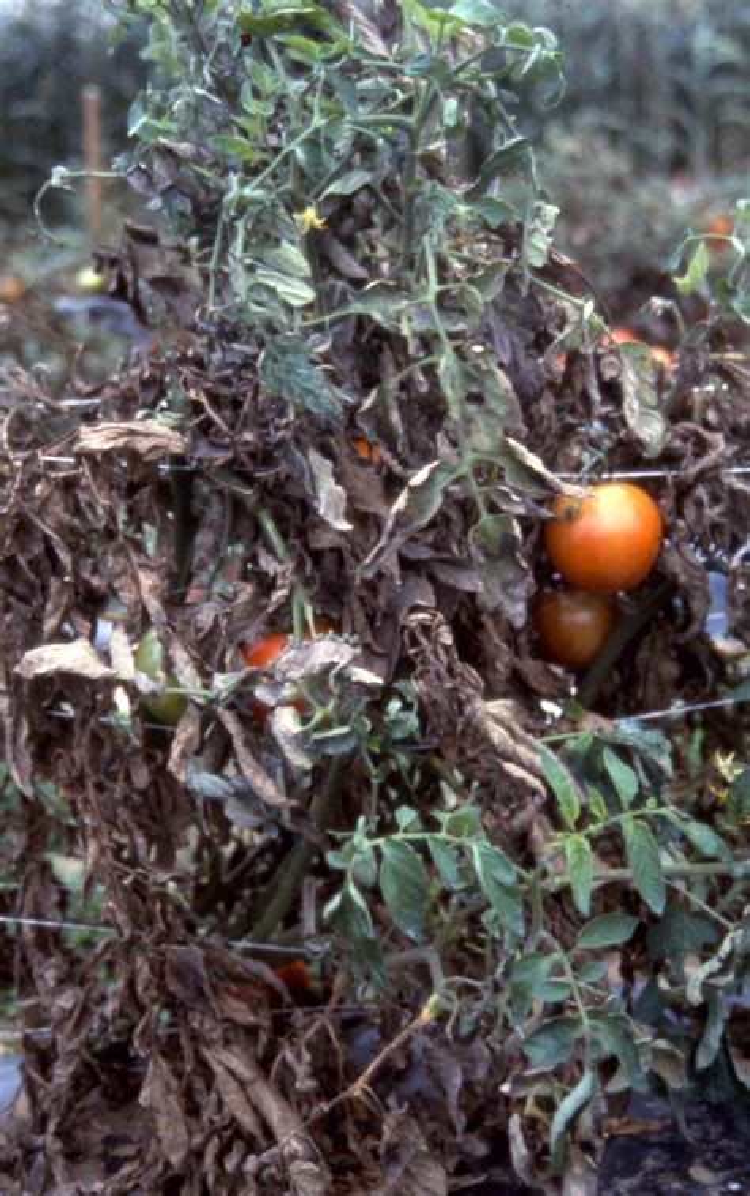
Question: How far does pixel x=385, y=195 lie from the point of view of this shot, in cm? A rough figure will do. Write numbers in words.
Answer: one hundred fifty-five centimetres

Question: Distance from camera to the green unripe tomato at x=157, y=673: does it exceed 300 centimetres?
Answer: no

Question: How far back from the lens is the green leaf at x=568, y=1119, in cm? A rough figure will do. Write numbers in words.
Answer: one hundred forty centimetres

